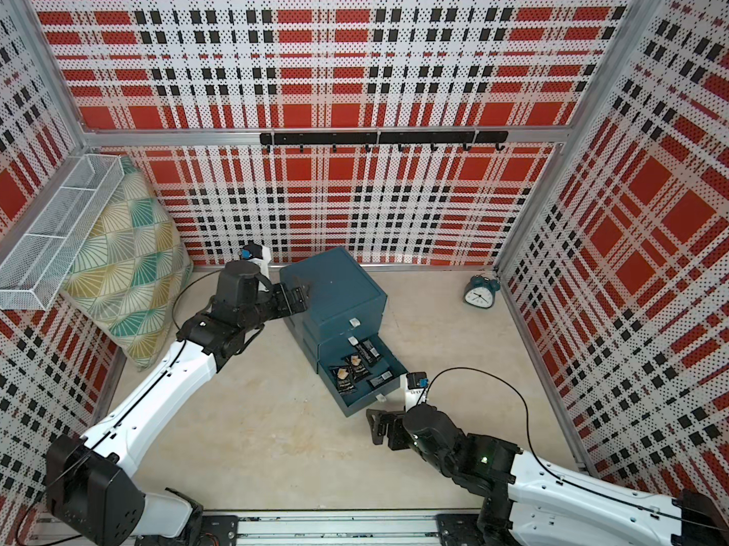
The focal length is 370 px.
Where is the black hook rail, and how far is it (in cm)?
(434, 138), 90.3 cm
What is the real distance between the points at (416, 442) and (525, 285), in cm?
79.9
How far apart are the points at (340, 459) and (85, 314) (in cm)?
66.9
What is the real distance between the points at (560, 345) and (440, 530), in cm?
59.0
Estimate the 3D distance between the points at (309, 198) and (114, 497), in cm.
88.9
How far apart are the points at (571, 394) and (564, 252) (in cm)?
37.1
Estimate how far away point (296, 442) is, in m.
0.88
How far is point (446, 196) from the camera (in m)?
1.09
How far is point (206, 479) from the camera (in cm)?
83.4
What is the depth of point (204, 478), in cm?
83.2
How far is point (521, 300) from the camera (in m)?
1.19
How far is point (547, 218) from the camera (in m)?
1.05
